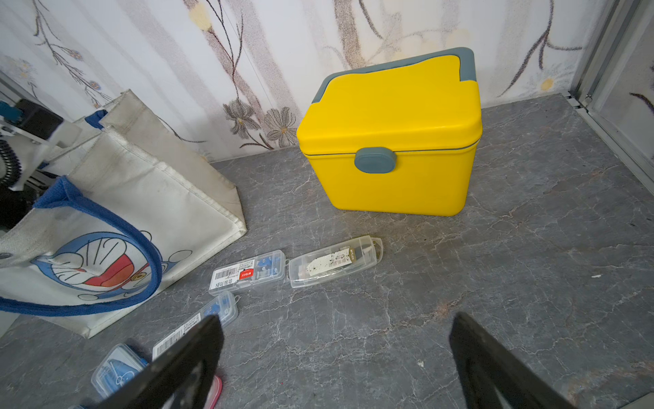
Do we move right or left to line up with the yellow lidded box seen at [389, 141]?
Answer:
Right, as far as I can tell.
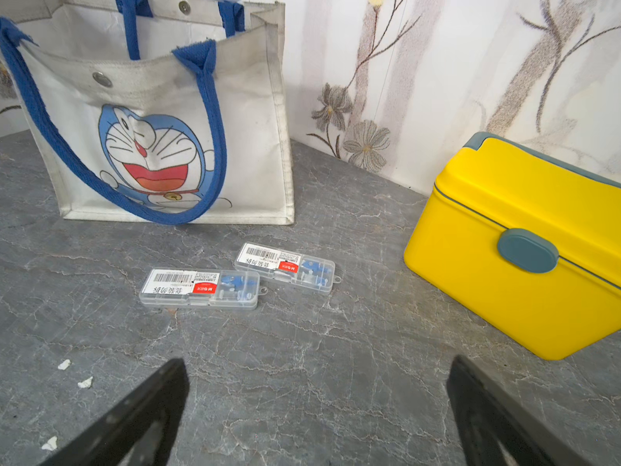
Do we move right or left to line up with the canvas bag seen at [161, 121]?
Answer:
Left, as far as I can tell.
